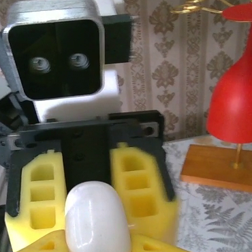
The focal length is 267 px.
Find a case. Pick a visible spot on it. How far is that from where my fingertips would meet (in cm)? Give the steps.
Where the fingertips would meet: pixel (99, 248), depth: about 9.3 cm
Case: pixel (96, 242), depth: about 7.4 cm
Forward = object depth - fingertip depth = 7.4 - 9.3 = -1.9 cm
Right of the fingertips: about -0.1 cm
Down from the fingertips: about -0.9 cm
Total distance = sqrt(forward^2 + right^2 + down^2) = sqrt((-1.9)^2 + (-0.1)^2 + (-0.9)^2) = 2.1 cm
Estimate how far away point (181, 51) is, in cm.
65.7
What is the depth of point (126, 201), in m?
0.114
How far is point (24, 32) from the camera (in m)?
0.110
